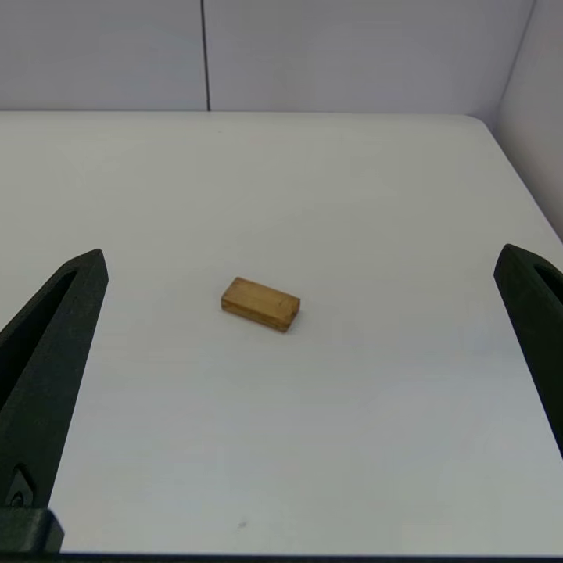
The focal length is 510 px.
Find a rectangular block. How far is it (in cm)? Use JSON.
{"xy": [260, 303], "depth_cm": 43.7}
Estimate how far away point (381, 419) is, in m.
0.37
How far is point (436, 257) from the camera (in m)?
0.51
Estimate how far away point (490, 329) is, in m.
0.43
